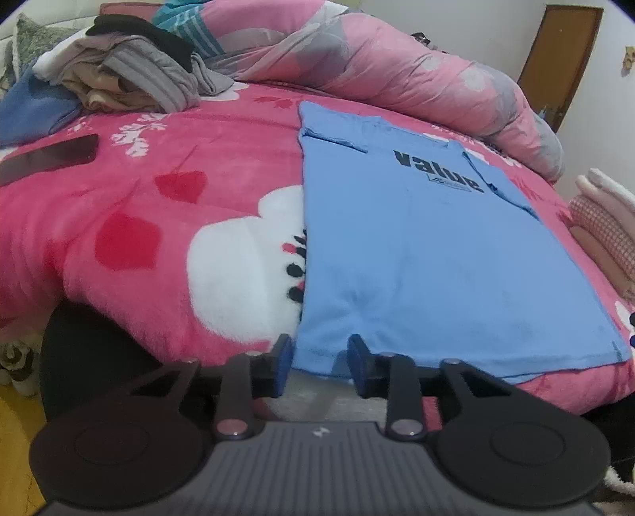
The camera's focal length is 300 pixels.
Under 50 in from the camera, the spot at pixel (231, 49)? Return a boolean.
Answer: true
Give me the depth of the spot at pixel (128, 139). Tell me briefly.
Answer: Close to 11.2 in.
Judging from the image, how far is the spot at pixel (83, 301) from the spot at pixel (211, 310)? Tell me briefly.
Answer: I get 3.5 in.
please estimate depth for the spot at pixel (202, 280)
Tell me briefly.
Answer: Its depth is about 6.6 in.
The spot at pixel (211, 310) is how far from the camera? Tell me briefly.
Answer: Estimated at 6.3 in.
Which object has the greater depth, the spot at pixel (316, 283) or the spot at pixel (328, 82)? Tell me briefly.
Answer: I'd go with the spot at pixel (328, 82).
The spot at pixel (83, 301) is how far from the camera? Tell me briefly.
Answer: The spot at pixel (83, 301) sits about 5.6 in away.
